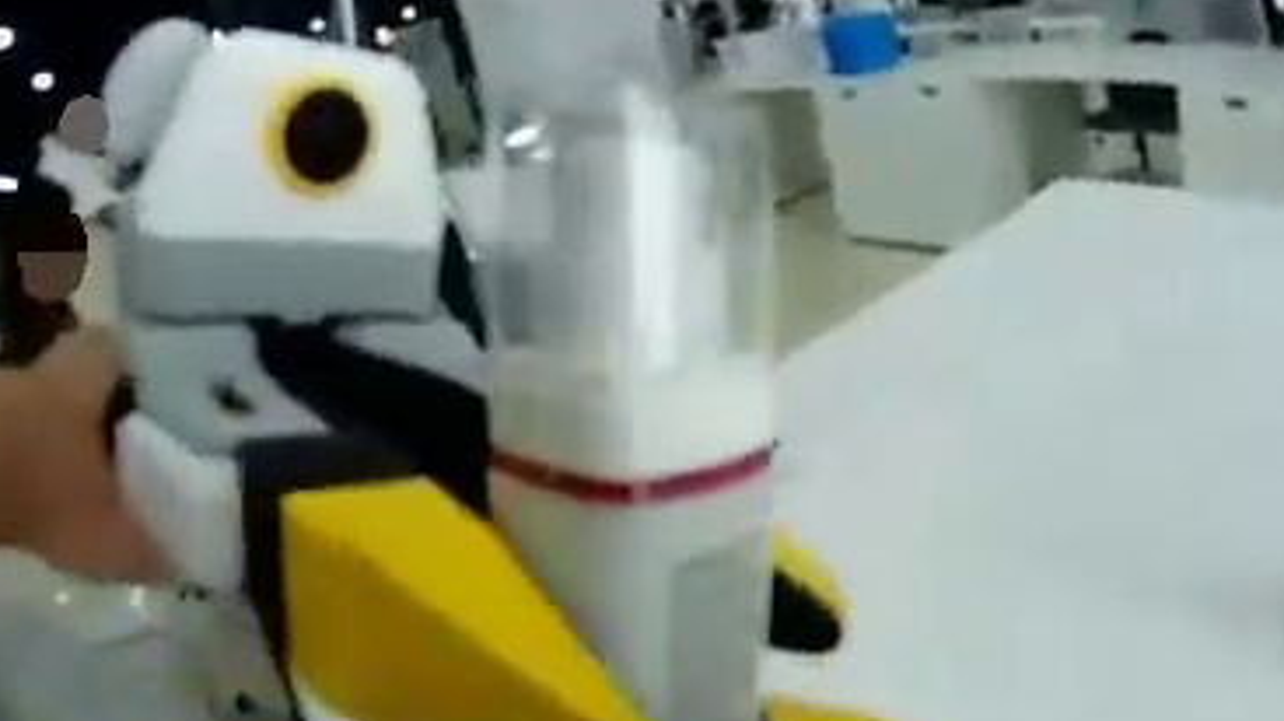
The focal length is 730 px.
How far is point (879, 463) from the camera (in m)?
0.494
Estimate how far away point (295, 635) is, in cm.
8.9
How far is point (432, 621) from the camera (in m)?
0.078
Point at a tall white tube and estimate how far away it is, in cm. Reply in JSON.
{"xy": [628, 267], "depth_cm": 7.6}
